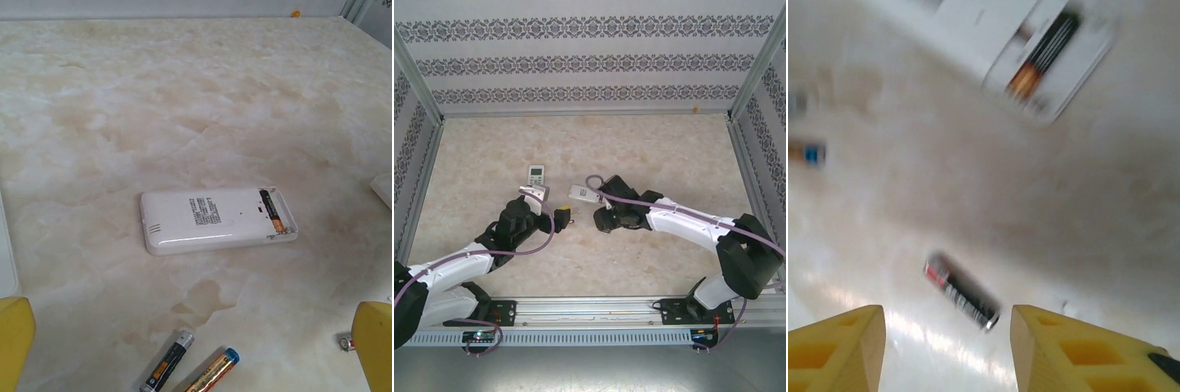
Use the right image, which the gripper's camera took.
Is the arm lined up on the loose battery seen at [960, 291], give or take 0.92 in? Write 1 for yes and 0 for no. 0
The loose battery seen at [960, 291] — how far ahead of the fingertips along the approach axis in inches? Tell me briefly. Something like 2.2 in.
